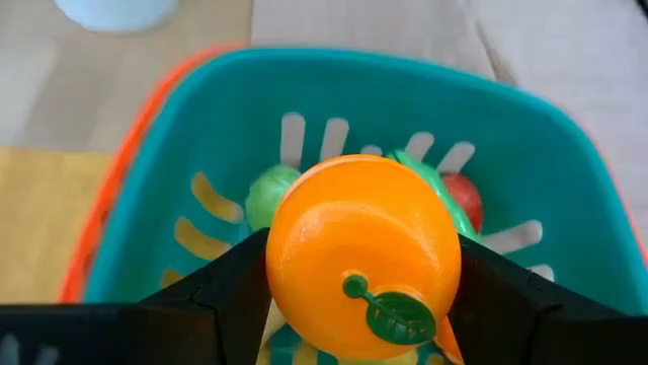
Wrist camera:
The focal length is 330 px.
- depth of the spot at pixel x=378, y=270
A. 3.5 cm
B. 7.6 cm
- B.
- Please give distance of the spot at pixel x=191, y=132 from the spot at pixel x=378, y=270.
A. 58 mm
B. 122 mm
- B.
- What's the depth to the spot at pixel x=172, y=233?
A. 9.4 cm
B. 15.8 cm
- B.
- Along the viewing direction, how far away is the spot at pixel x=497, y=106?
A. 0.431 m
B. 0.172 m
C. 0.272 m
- B.
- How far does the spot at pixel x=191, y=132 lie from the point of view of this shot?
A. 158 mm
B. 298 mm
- A.
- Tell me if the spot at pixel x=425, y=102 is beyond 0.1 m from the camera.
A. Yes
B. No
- A.
